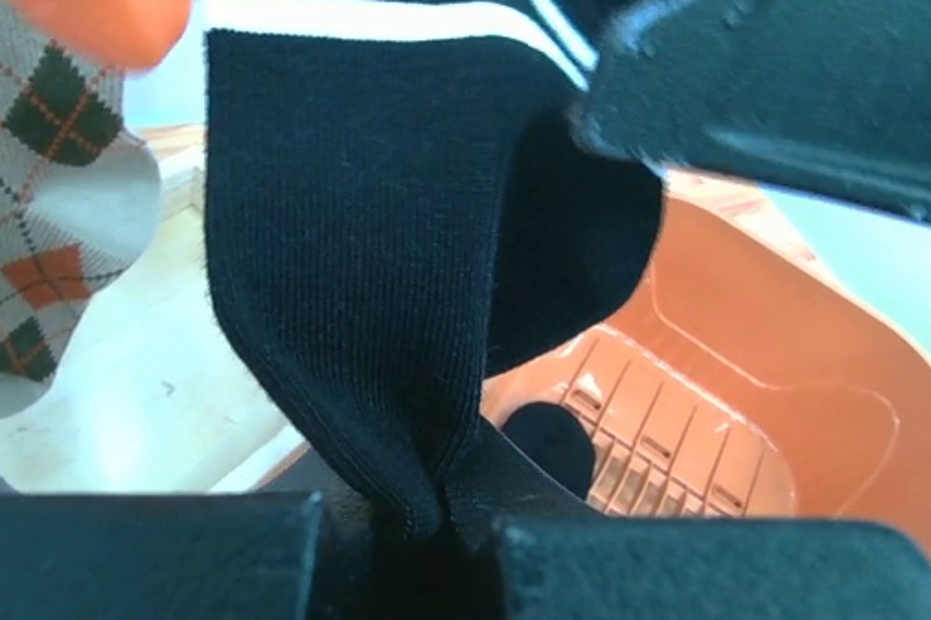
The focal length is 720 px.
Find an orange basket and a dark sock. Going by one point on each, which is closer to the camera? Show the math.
Orange basket: pixel (738, 392), depth ≈ 58.2 cm
Dark sock: pixel (547, 433), depth ≈ 51.4 cm
Compare the depths: 51.4 < 58.2
Closer to the camera: dark sock
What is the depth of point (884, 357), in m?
0.50
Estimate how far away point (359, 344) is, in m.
0.09
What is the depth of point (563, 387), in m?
0.56
